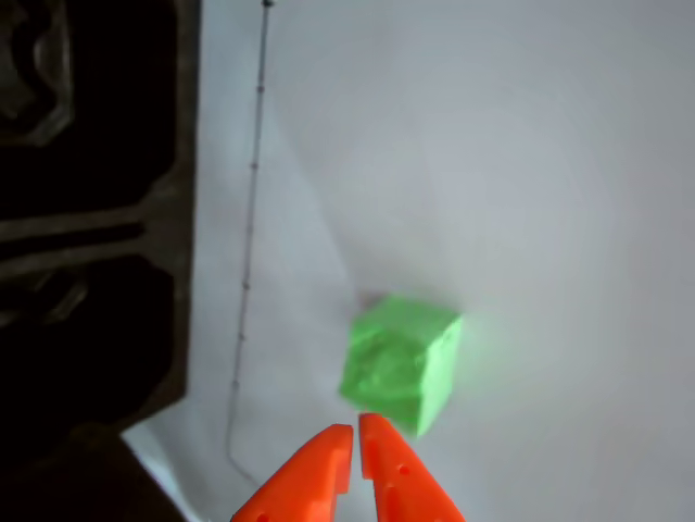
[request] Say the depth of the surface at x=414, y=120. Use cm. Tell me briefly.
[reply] In this image, the depth of the surface at x=414, y=120 is roughly 13.8 cm.
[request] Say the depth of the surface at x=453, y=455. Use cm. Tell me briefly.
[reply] From the viewpoint of this photo, the surface at x=453, y=455 is 15.7 cm away.
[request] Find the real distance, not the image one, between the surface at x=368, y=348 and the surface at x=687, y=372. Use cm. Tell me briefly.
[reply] The straight-line distance between the surface at x=368, y=348 and the surface at x=687, y=372 is 9.2 cm.
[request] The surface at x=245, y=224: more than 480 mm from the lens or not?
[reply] No.
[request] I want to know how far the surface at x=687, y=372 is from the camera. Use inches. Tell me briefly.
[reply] Measured from the camera, the surface at x=687, y=372 is 4.0 in away.
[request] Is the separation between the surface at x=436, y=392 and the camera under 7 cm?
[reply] No.
